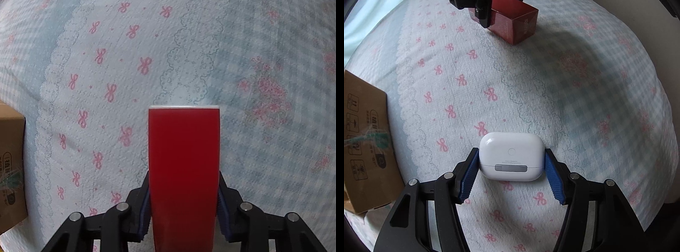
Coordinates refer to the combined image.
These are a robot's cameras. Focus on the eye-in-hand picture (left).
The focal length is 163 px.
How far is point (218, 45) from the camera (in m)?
0.113
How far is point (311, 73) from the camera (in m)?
0.109
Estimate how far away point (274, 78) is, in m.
0.112
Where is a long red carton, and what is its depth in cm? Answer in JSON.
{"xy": [184, 178], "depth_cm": 8.7}
